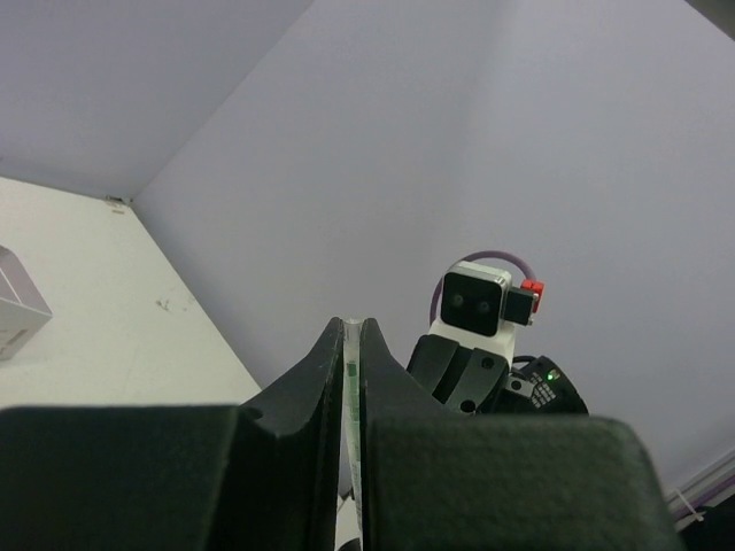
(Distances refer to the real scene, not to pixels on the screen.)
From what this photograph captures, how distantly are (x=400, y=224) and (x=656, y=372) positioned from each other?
46.7cm

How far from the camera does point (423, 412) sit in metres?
0.078

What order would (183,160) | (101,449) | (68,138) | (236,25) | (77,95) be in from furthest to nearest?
(183,160) > (236,25) > (68,138) > (77,95) > (101,449)

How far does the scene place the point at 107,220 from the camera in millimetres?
797

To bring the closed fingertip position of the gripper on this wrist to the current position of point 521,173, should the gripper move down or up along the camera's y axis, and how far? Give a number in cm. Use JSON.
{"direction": "up", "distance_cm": 19.9}

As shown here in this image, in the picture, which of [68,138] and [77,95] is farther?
[68,138]

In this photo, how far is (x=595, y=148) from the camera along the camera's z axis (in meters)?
0.712

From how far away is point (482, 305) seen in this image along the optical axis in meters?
0.293

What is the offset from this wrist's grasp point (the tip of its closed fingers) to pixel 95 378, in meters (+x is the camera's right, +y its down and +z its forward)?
(-0.330, 0.096, 0.389)

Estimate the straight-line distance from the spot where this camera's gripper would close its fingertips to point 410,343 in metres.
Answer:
0.642

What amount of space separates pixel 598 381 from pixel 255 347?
1.973 feet

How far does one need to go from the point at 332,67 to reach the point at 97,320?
1.947 feet

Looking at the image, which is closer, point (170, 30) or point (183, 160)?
point (170, 30)

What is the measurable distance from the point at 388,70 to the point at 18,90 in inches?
22.26

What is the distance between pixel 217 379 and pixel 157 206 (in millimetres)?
423

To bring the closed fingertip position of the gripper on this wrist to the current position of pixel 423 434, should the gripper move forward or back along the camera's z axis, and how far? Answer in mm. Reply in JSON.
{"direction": "back", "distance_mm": 113}

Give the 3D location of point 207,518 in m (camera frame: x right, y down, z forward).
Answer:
(-0.012, 0.017, 0.032)

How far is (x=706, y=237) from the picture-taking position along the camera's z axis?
66.3 centimetres

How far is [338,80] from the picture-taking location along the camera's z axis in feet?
2.739

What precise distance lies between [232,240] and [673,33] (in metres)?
0.827

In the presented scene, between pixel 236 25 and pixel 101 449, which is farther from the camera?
pixel 236 25

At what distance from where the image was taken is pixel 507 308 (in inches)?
11.63

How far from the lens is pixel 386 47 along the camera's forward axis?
2.667 feet

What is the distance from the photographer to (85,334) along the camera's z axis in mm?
574

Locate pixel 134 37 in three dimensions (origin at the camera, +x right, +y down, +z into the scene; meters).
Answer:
(-0.357, -0.360, 0.659)

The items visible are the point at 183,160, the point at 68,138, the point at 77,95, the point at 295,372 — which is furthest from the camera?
the point at 183,160

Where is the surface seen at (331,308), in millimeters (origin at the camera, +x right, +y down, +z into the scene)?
(-79, 53, 820)
